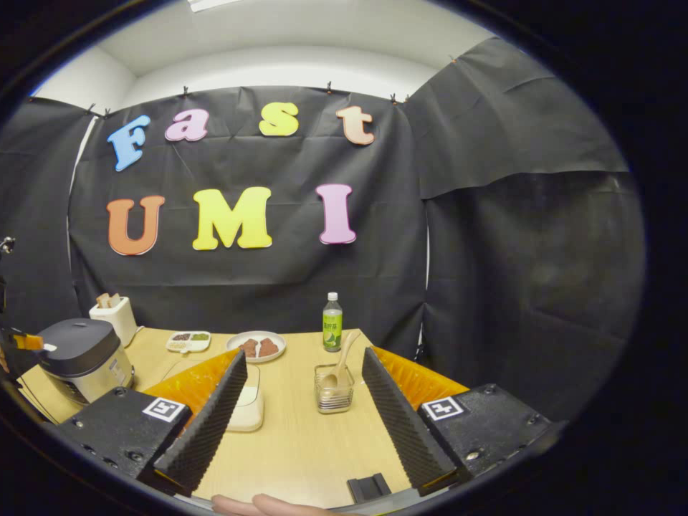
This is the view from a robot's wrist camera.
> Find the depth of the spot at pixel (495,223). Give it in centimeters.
72.2 cm
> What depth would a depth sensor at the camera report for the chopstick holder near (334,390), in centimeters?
39.8 cm
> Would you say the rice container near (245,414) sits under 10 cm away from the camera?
no
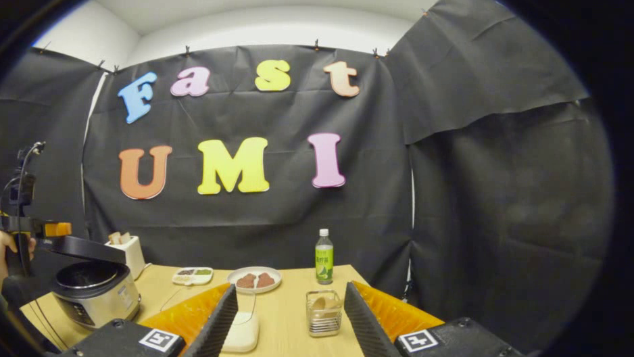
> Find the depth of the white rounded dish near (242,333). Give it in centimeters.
31.3 cm
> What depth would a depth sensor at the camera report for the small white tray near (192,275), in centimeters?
64.9 cm
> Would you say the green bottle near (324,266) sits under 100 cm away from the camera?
yes
